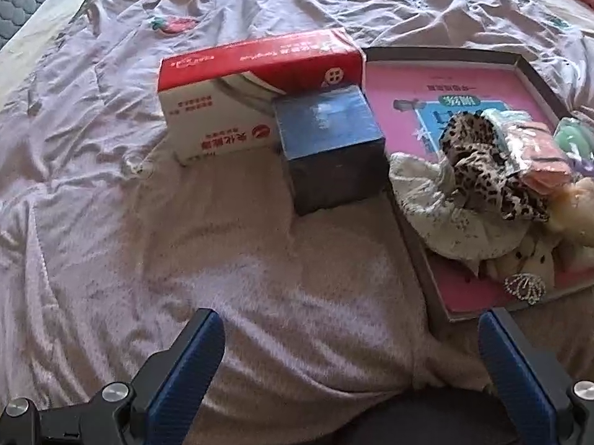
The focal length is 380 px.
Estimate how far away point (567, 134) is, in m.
0.316
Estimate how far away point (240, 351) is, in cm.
22.5
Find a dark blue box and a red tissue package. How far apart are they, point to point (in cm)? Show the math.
Dark blue box: pixel (332, 136), depth ≈ 27.3 cm
Red tissue package: pixel (214, 94), depth ≈ 28.3 cm
Offset in the image plane ≈ 10.4 cm
Depth offset = 28.3 − 27.3 = 1.0 cm
Distance = √(offset in the image plane² + depth offset²) = √(10.4² + 1.0²) = 10.4 cm
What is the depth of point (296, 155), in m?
0.264
